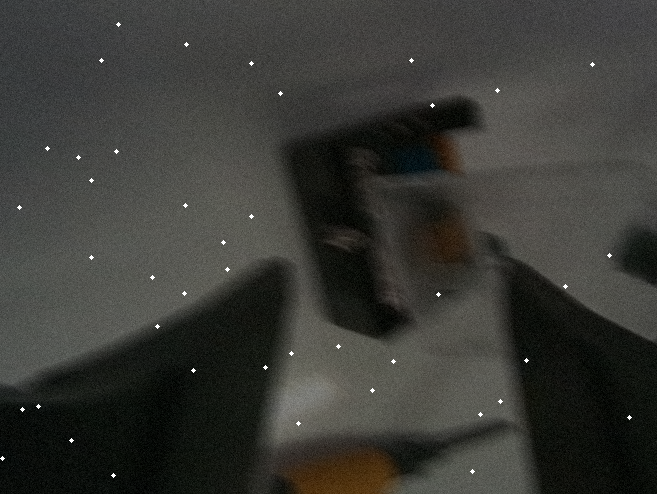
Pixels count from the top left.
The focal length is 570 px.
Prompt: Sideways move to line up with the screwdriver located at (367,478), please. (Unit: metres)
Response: That's 0.006m left.

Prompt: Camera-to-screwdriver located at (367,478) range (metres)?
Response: It's about 0.245m away.

